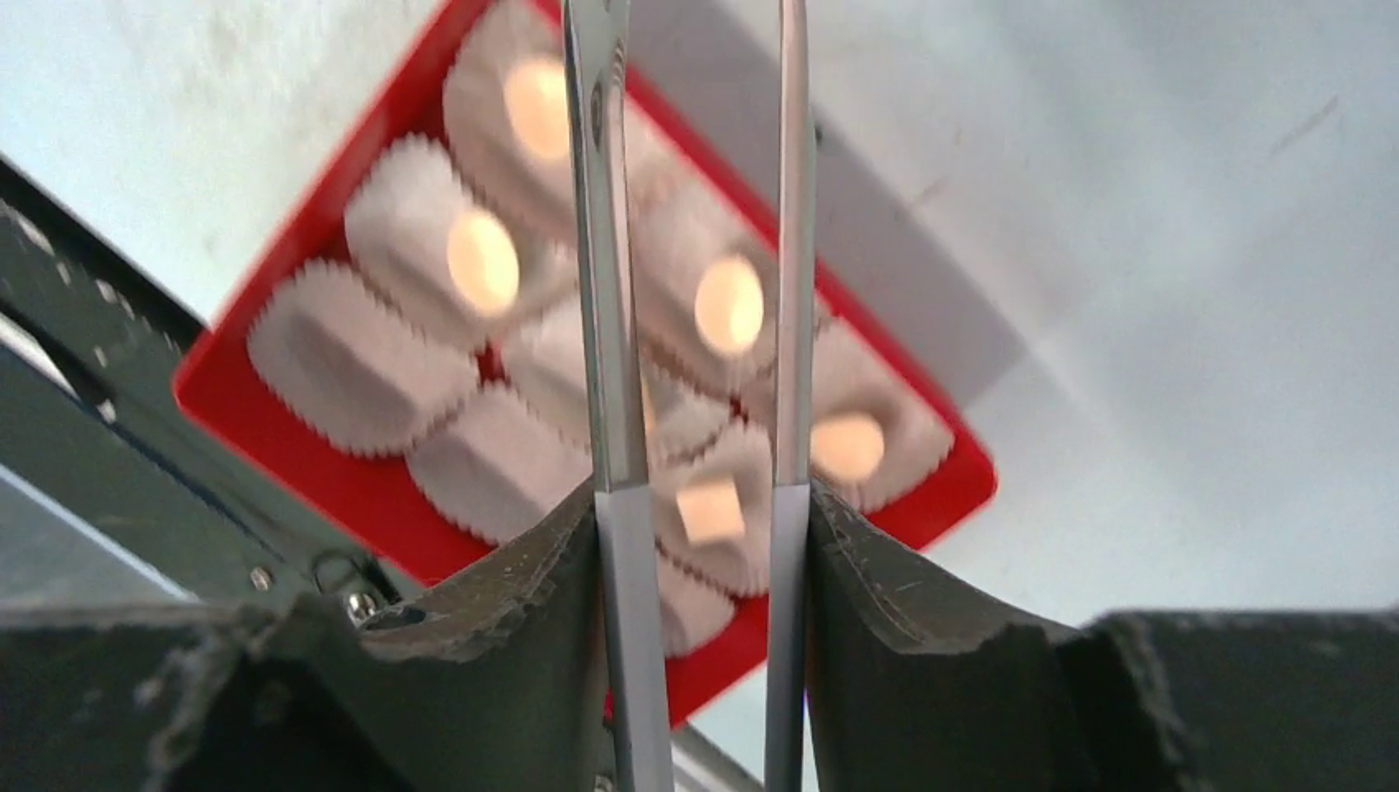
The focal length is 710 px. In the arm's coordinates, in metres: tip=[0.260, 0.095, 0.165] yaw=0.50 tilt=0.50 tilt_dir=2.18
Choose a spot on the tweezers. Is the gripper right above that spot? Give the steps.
Tweezers: pixel (624, 617)
Going straight down, the gripper lands at: (726, 304)
Offset right in the image ≈ -0.009 m
Offset up in the image ≈ -0.001 m
Image right, in the arm's axes = (cos(yaw), sin(yaw)) = (cos(0.50), sin(0.50)) = (0.878, 0.479)
Image up, in the arm's axes = (-sin(yaw), cos(yaw)) = (-0.479, 0.878)
Move = offset right * image right + offset up * image up = -0.009 * (0.878, 0.479) + (-0.001) * (-0.479, 0.878) = (-0.007, -0.005) m
Target = tip + move = (0.260, 0.095) + (-0.007, -0.005) = (0.253, 0.090) m
Length of the move = sqrt((-0.007)^2 + (-0.005)^2) = 0.009 m
Lined up (within 0.02 m)? 0.009 < 0.02, so yes
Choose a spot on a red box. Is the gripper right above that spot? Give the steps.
Red box: pixel (362, 490)
Going straight down, the gripper lands at: (726, 304)
Offset right in the image ≈ -0.153 m
Offset up in the image ≈ -0.075 m
Image right, in the arm's axes = (cos(yaw), sin(yaw)) = (cos(0.50), sin(0.50)) = (0.878, 0.479)
Image up, in the arm's axes = (-sin(yaw), cos(yaw)) = (-0.479, 0.878)
Move = offset right * image right + offset up * image up = -0.153 * (0.878, 0.479) + (-0.075) * (-0.479, 0.878) = (-0.098, -0.139) m
Target = tip + move = (0.260, 0.095) + (-0.098, -0.139) = (0.162, -0.044) m
Length of the move = sqrt((-0.098)^2 + (-0.139)^2) = 0.170 m
Lined up (within 0.02 m)? 0.170 >= 0.02, so no
